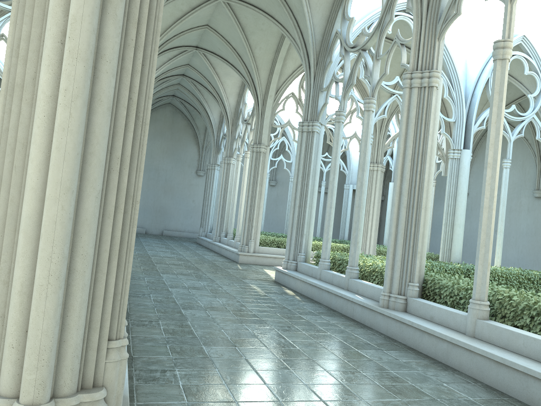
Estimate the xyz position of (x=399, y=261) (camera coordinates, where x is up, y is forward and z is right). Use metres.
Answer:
(-0.91, 7.20, 1.99)

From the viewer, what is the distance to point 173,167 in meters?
27.8

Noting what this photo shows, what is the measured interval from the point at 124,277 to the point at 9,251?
539 mm

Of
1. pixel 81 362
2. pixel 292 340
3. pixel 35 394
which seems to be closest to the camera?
pixel 35 394

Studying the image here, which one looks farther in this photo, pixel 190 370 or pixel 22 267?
pixel 190 370

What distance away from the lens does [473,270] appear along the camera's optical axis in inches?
478

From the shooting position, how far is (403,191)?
727cm

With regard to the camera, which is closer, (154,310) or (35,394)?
(35,394)

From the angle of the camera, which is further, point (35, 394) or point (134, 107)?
point (134, 107)

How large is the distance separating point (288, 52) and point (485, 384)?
12.6 meters

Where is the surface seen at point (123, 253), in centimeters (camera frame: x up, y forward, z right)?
(-26, 239, -75)

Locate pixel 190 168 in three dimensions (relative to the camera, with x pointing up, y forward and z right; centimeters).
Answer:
(205, 2813, -477)

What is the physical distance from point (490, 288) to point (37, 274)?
5747 millimetres

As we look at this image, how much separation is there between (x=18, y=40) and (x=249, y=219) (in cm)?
1382

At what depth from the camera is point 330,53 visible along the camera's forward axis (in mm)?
11300

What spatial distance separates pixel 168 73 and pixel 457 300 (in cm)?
1645

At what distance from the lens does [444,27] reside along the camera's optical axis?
23.6 feet

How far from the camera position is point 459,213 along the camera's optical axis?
12912 mm

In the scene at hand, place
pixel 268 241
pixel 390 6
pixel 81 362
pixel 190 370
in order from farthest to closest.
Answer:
pixel 268 241, pixel 390 6, pixel 190 370, pixel 81 362

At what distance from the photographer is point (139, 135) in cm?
241

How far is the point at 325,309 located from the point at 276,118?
17993mm

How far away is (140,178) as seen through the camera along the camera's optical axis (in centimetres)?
244

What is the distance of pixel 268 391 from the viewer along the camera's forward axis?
13.5ft
